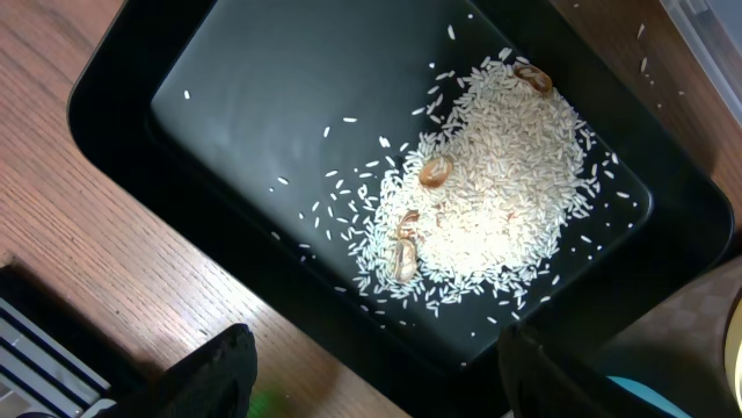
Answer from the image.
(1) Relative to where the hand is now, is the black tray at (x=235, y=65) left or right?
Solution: Left.
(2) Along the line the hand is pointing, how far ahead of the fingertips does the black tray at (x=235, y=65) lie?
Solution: Approx. 0.140 meters.
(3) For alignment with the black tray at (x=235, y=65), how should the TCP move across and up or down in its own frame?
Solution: Left: 0.072 meters / up: 0.053 meters.
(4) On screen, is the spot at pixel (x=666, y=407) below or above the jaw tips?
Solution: Below.
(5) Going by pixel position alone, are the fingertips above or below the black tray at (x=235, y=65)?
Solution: Below.
